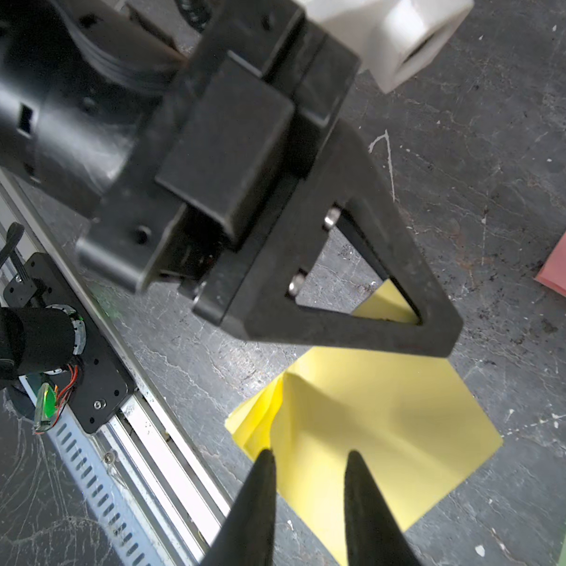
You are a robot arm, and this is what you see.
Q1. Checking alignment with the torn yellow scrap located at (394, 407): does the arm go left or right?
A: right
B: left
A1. A

